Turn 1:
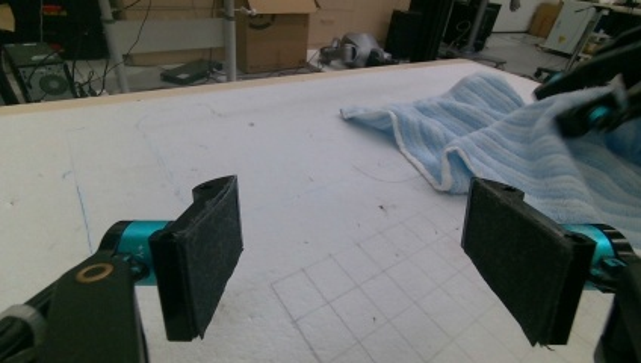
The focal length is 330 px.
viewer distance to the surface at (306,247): 0.19 meters.
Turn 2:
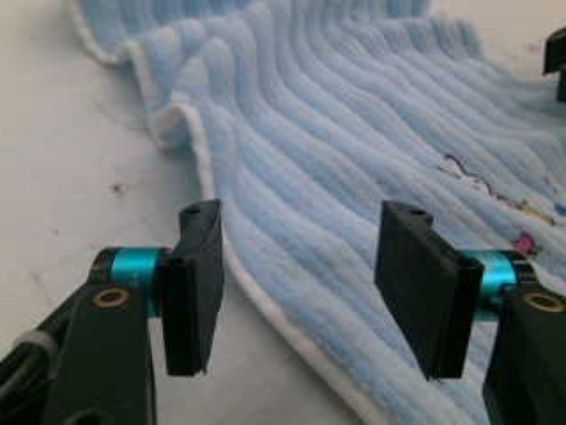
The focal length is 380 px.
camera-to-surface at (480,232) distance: 0.17 meters.
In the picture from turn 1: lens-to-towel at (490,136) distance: 0.27 meters.
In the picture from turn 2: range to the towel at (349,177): 0.17 meters.
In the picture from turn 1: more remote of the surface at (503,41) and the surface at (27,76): The surface at (503,41).
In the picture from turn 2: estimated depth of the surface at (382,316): 0.12 meters.
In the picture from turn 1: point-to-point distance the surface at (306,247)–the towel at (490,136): 0.19 meters.
